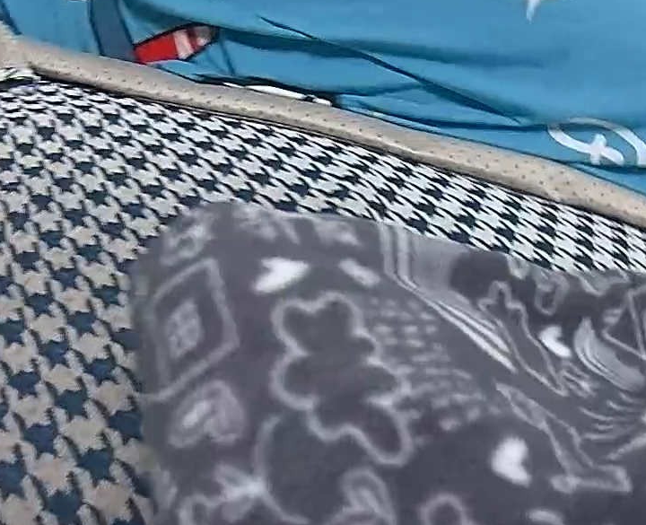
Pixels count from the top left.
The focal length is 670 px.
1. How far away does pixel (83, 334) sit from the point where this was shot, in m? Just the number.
0.275
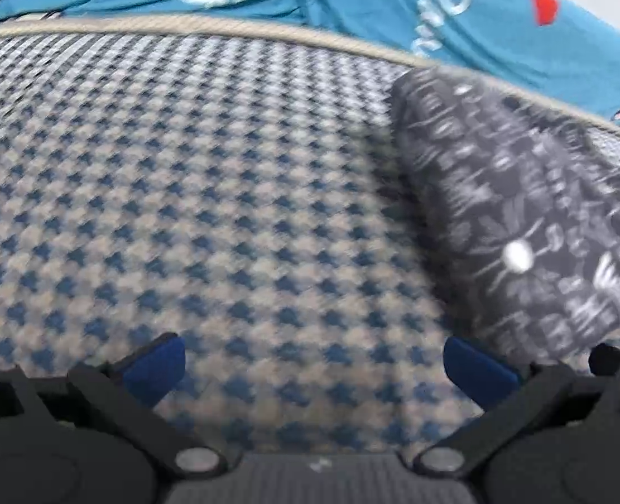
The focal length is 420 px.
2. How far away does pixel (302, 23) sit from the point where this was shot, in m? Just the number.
0.453
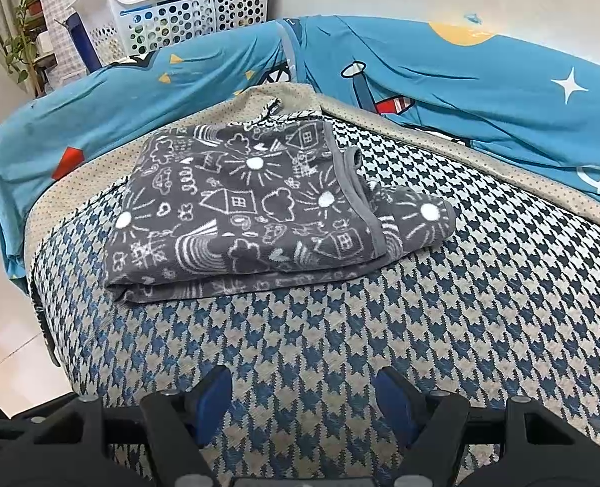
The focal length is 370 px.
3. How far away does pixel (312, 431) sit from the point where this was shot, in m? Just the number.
0.221
